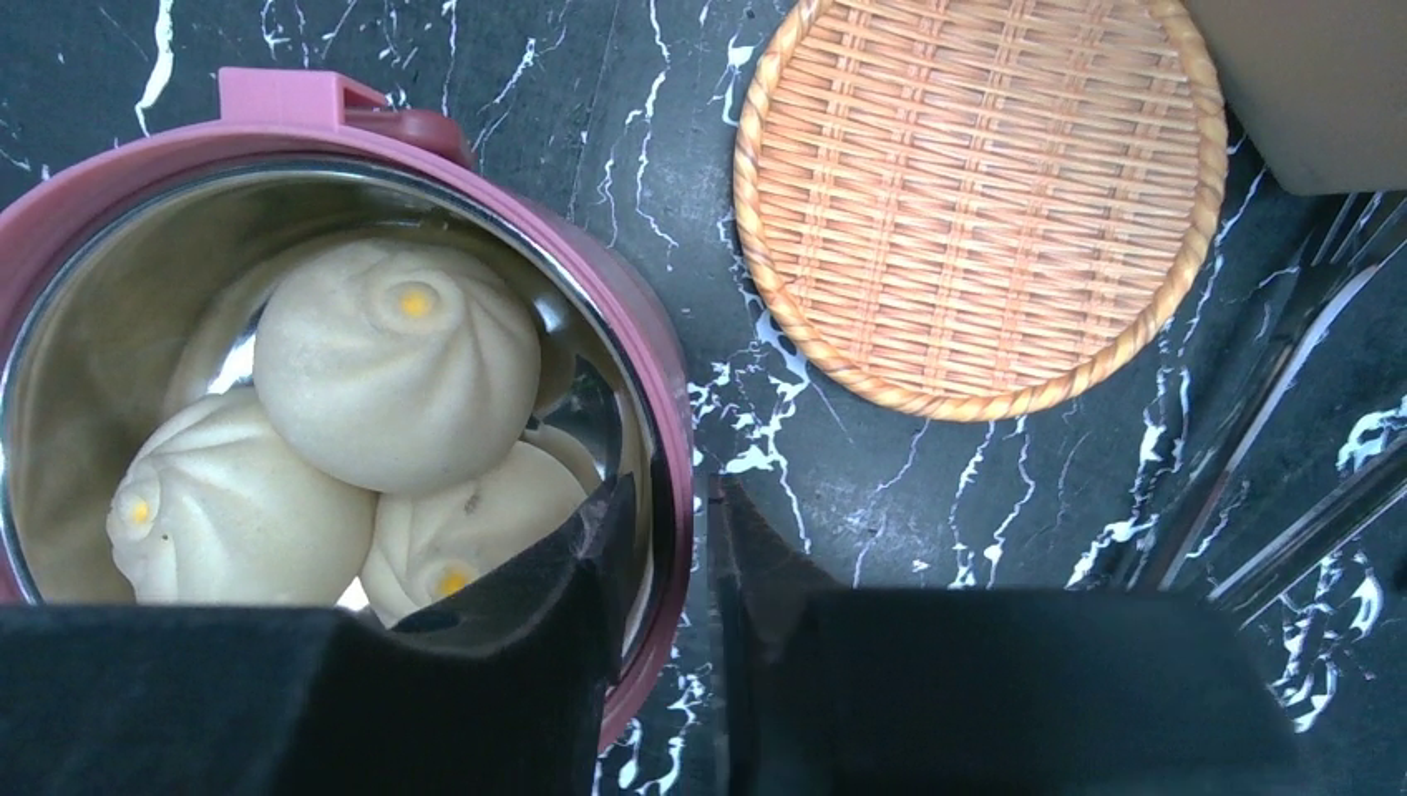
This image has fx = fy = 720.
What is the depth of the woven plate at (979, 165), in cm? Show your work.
True size ≈ 17.7 cm
Opposite edges: (735, 209), (1218, 209)
Size in the image = 1218 - 735 = 483 px
Depth = focal length * true size / size in the image = 720 * 17.7 / 483 = 26.4 cm
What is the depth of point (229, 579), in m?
0.146
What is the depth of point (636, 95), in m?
0.273
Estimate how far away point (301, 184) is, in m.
0.137
